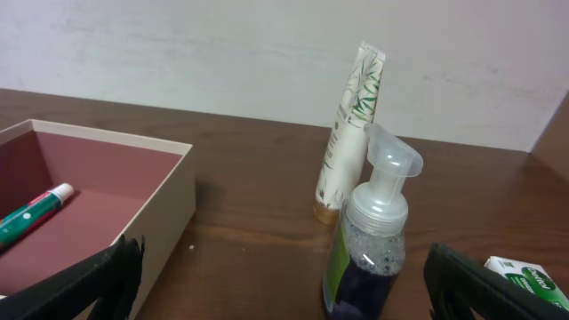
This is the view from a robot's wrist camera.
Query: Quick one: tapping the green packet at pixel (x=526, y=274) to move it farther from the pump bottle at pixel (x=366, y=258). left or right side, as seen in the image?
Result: left
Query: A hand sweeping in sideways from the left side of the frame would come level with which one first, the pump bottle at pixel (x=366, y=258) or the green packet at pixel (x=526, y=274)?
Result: the pump bottle
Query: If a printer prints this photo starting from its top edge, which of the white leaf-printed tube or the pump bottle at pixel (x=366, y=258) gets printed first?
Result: the white leaf-printed tube
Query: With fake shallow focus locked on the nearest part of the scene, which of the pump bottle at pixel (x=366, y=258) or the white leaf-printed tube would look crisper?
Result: the pump bottle
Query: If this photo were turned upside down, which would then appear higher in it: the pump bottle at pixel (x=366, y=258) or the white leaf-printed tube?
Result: the pump bottle
